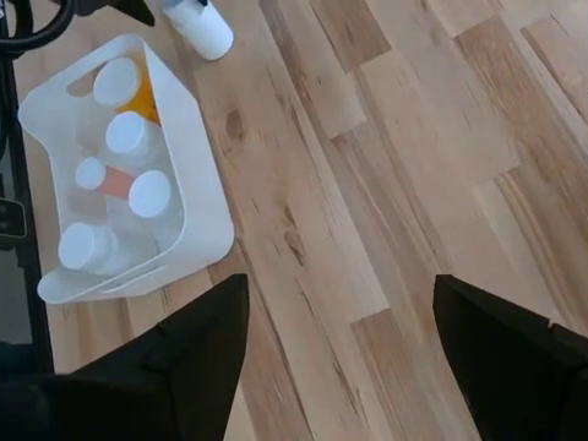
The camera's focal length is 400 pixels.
[request] Is the tool tip left of the shallow translucent white plastic basket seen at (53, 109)? Reply YES or NO.
[reply] NO
[request] left or right to line up w/ the bottle seen at (99, 251)?
[reply] left
[request] How far across, left or right, is the white cap seen at (151, 189) from the jaws, in cm? Roughly is fine. Digits only. Count right as positive.
[reply] -13
[request] So how far away from us is the white cap seen at (151, 189) in this picture, in cm? Roughly is fine. Digits only.
[reply] 29
